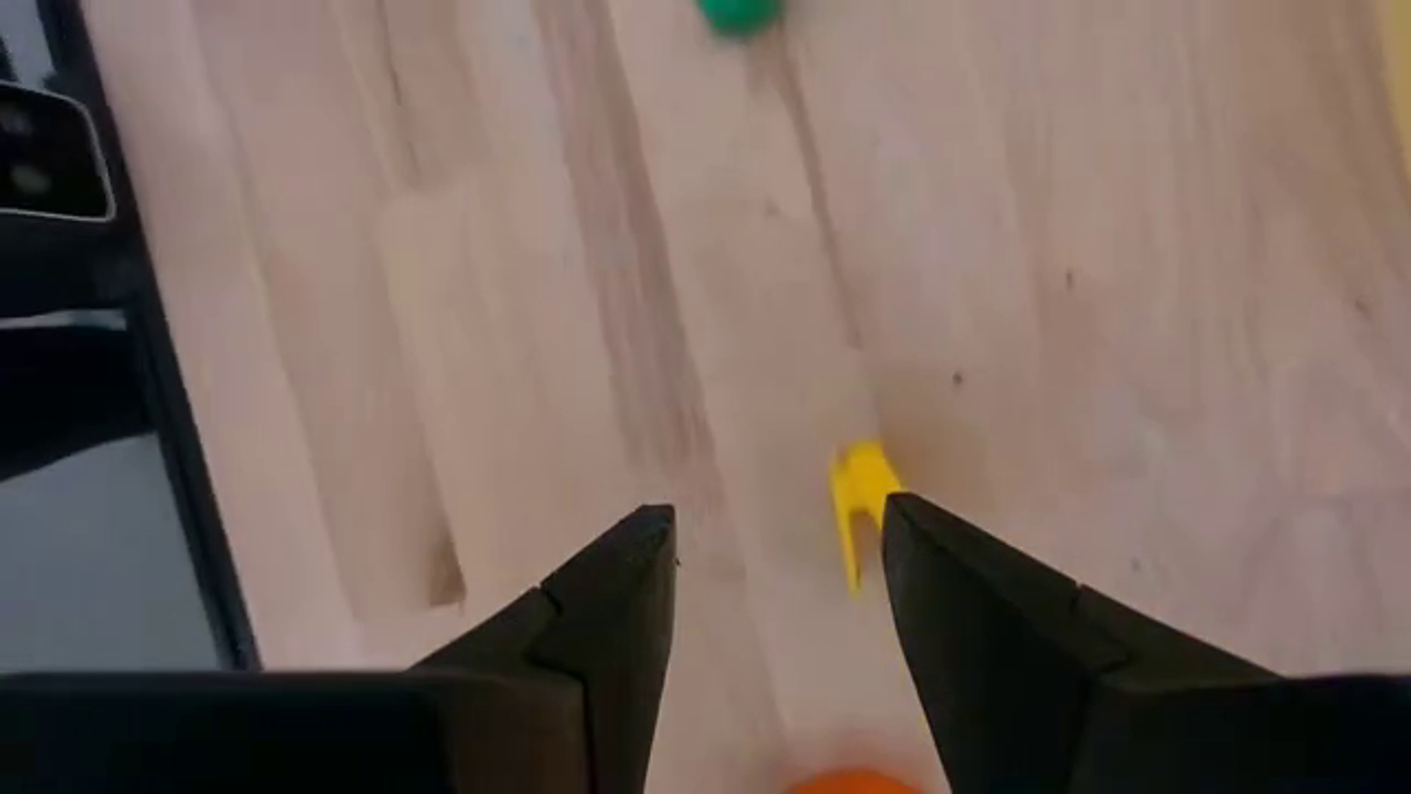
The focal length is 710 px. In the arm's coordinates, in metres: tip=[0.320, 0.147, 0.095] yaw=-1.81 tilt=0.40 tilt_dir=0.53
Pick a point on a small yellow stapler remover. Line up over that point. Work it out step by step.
Small yellow stapler remover: pixel (858, 508)
Going straight down, the gripper lands at: (841, 443)
Gap right in the image ≈ 0.007 m
Gap up in the image ≈ -0.015 m
Image right, in the arm's axes = (cos(yaw), sin(yaw)) = (cos(-1.81), sin(-1.81)) = (-0.237, -0.972)
Image up, in the arm's axes = (-sin(yaw), cos(yaw)) = (0.972, -0.237)
Move = gap right × image right + gap up × image up = 0.007 × (-0.237, -0.972) + (-0.015) × (0.972, -0.237) = (-0.016, -0.003) m
Goal = tip + move = (0.320, 0.147) + (-0.016, -0.003) = (0.304, 0.144) m
Length of the move = √((-0.016)² + (-0.003)²) = 0.016 m
Lined up already (within 0.02 m)? 0.016 < 0.02, so yes
